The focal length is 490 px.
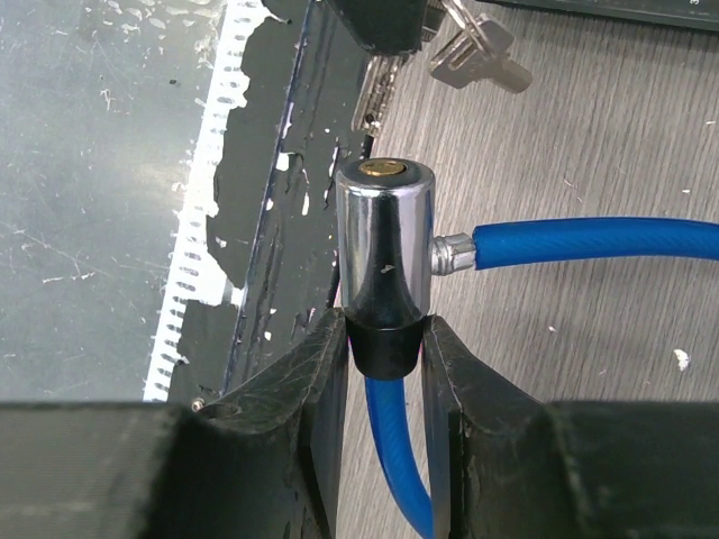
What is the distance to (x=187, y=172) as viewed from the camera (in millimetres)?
352

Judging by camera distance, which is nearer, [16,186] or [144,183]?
[144,183]

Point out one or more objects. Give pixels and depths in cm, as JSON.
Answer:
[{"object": "lock cylinder", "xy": [385, 240], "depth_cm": 11.4}]

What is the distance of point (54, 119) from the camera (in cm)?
41.0

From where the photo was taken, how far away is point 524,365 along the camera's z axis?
0.843ft

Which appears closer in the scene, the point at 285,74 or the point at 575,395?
the point at 575,395

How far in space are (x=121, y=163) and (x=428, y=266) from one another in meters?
0.331

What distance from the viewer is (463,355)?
0.106 meters

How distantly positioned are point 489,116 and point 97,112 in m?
0.303

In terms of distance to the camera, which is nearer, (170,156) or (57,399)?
(170,156)

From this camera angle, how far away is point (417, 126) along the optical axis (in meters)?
0.286

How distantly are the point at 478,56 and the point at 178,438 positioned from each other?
0.331 feet

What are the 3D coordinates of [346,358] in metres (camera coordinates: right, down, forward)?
(-0.003, 0.024, 0.133)

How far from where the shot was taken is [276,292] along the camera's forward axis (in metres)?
0.322

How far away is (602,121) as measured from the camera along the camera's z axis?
24.4cm

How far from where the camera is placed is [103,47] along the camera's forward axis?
389 millimetres

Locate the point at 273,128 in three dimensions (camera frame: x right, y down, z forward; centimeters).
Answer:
(-5.5, -9.2, 32.3)

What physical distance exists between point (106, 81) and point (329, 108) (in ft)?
0.645
